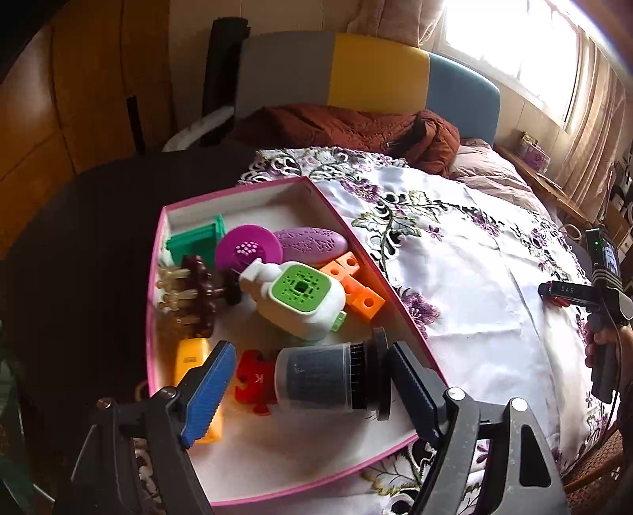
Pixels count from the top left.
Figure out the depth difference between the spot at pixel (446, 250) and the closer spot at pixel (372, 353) Around 14.9 centimetres
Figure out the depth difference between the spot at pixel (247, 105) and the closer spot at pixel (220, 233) Around 57.4 centimetres
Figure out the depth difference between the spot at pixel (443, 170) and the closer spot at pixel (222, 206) Around 30.4 centimetres
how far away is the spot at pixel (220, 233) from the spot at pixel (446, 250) Around 25.9 centimetres
